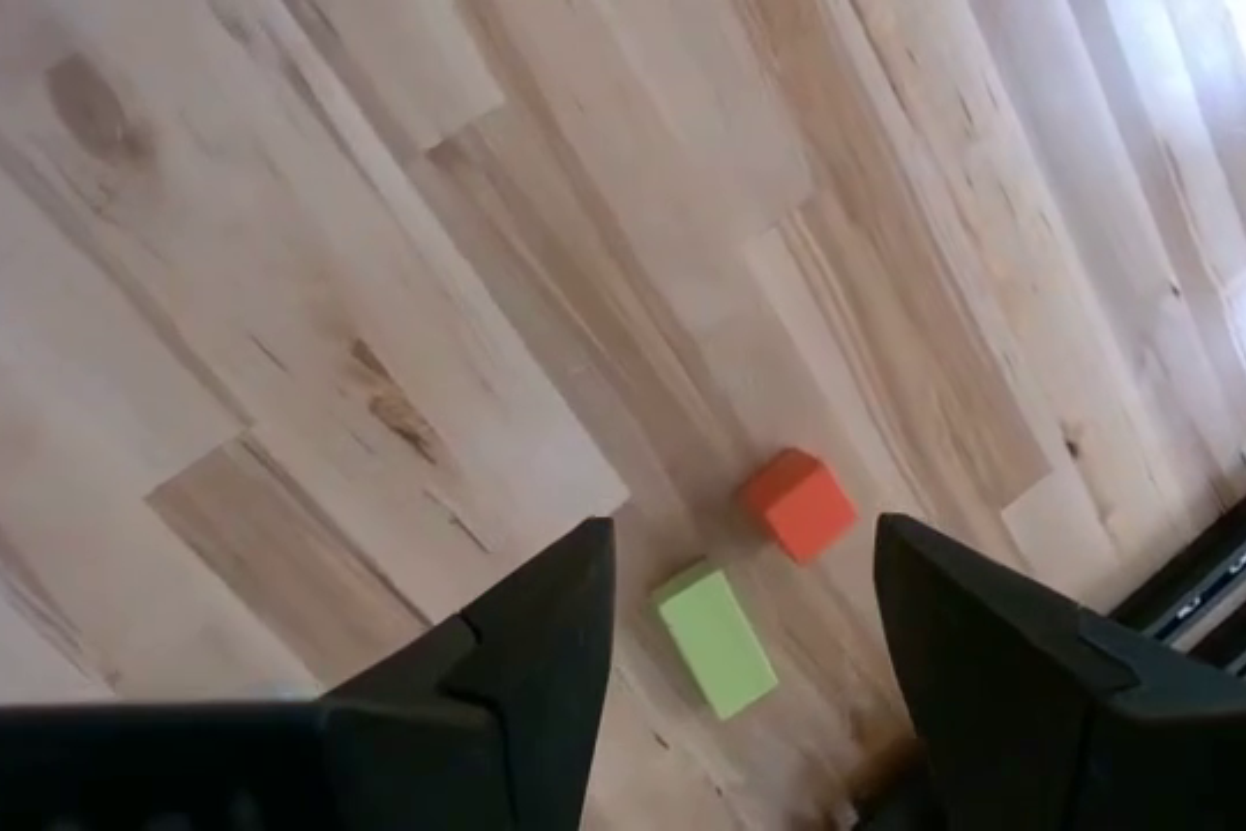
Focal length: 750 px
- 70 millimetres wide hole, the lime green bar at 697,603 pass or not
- yes
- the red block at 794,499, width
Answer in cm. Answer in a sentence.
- Edge to edge, the red block at 794,499 spans 4.0 centimetres.
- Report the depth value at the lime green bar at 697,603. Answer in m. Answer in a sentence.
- The depth of the lime green bar at 697,603 is 0.293 metres.
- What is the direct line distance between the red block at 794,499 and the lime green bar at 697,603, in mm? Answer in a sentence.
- From the red block at 794,499 to the lime green bar at 697,603 it is 57 millimetres.
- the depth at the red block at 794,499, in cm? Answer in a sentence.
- The red block at 794,499 sits 28.0 centimetres from the camera.
